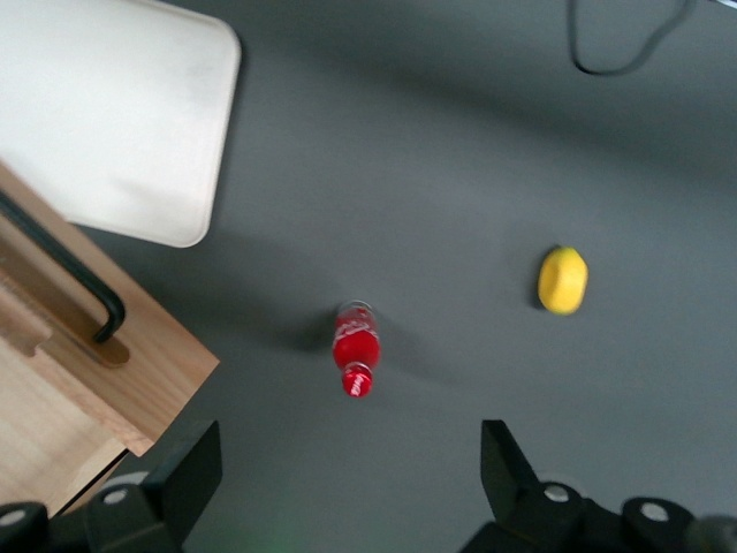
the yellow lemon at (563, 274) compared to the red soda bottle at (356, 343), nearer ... the red soda bottle
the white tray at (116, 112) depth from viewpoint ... 52.2 centimeters
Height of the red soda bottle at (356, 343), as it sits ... 18.9 centimeters
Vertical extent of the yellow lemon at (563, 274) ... 5.1 centimeters
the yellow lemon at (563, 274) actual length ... 8.7 centimeters
